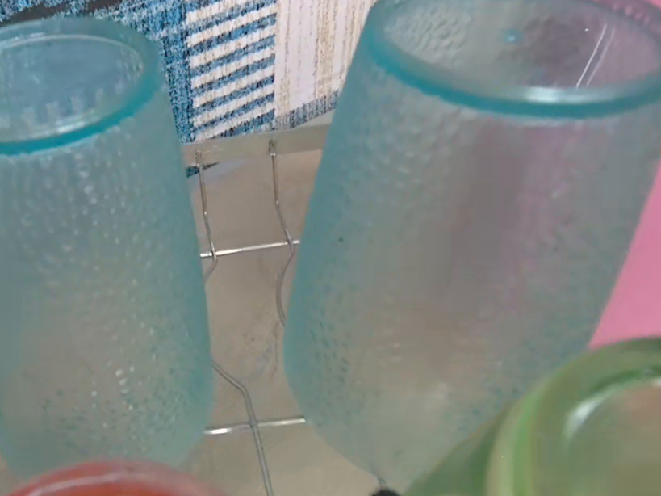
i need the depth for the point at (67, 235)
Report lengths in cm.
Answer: Approx. 10.3 cm
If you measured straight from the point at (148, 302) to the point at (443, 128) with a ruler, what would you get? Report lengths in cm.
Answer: Approx. 7.2 cm
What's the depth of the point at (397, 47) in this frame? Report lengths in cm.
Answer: Approx. 12.4 cm
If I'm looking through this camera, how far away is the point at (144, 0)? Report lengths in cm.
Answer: Approx. 28.5 cm
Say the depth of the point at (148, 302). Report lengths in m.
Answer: Approx. 0.123 m
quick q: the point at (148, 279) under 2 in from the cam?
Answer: No
